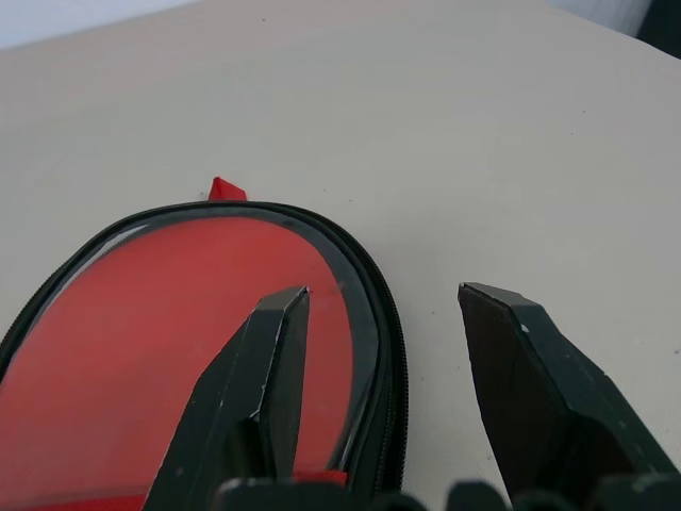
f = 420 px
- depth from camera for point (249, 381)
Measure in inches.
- About 2.5 inches.
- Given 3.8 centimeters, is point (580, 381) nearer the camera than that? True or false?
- False.
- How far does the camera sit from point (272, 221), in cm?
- About 21.1 centimeters.
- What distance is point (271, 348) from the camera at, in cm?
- About 6.9 centimeters.
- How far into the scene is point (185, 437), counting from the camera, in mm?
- About 58 millimeters.
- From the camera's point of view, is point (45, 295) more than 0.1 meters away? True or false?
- True.
